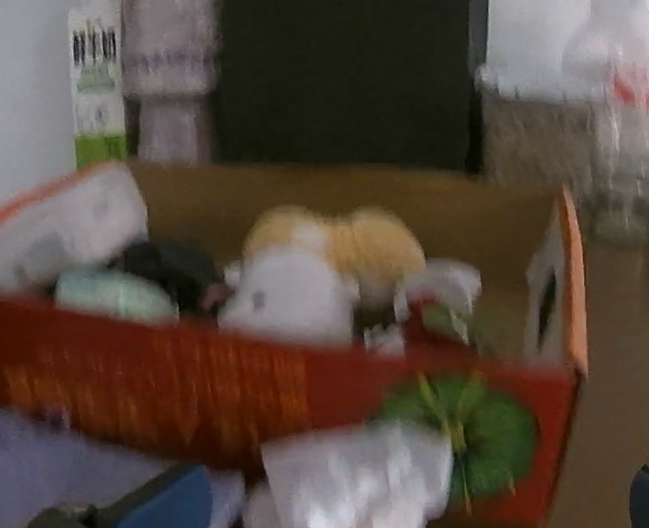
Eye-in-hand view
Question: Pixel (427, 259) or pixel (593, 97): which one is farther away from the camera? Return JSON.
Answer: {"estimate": "pixel (593, 97)"}

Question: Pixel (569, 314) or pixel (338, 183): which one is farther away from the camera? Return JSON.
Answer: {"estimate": "pixel (338, 183)"}

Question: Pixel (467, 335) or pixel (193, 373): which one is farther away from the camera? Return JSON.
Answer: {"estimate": "pixel (467, 335)"}

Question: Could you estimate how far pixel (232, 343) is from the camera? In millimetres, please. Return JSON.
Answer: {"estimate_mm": 217}

